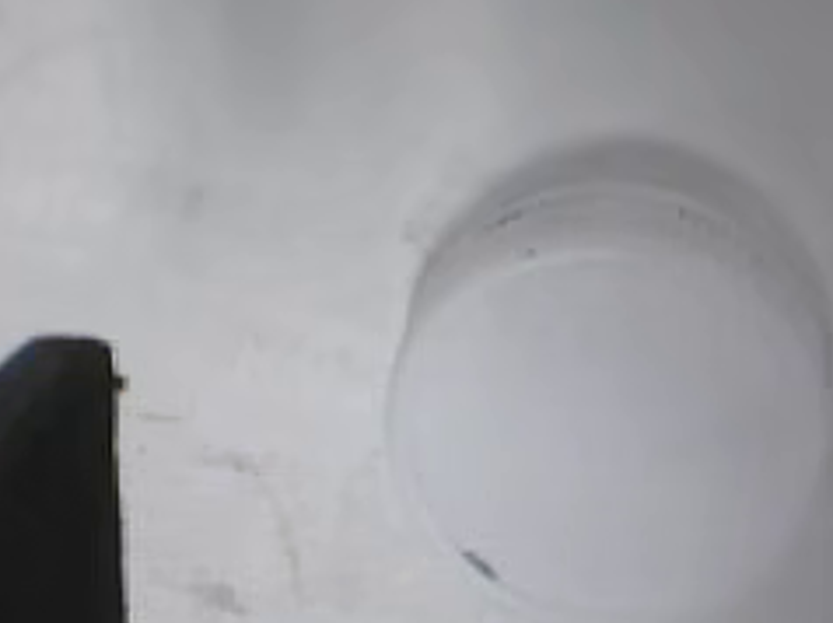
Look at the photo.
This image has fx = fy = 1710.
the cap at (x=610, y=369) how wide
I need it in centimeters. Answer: About 3.9 cm, judging by the image.
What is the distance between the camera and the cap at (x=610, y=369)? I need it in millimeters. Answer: It's about 156 mm away.
